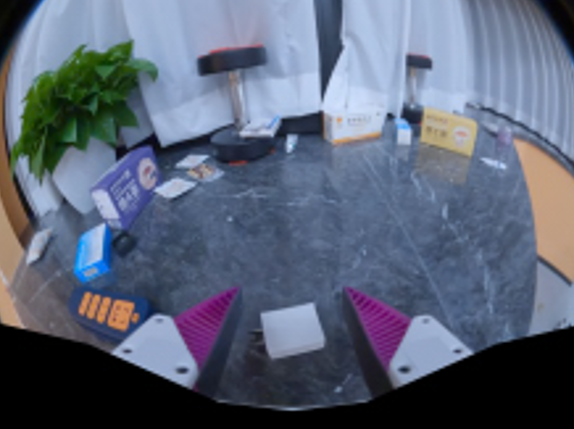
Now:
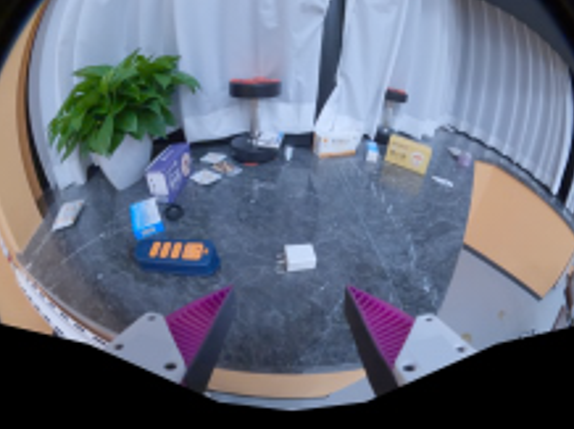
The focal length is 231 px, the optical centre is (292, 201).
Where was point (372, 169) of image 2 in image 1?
[406, 155]
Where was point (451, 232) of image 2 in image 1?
[524, 237]
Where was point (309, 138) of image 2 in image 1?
[317, 120]
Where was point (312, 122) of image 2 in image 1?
[318, 98]
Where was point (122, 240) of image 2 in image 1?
[70, 283]
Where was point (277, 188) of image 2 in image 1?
[272, 194]
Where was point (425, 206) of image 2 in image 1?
[486, 201]
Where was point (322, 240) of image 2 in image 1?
[343, 287]
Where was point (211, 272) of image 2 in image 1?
hidden
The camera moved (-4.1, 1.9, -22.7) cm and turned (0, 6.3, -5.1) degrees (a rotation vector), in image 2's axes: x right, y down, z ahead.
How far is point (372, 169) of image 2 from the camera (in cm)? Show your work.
Match in image 1: (406, 155)
Lens distortion: too large to triangulate
Depth by eye ≈ 77.3 cm
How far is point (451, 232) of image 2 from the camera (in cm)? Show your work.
Match in image 1: (524, 237)
Lens distortion: too large to triangulate
Depth by eye ≈ 51.6 cm
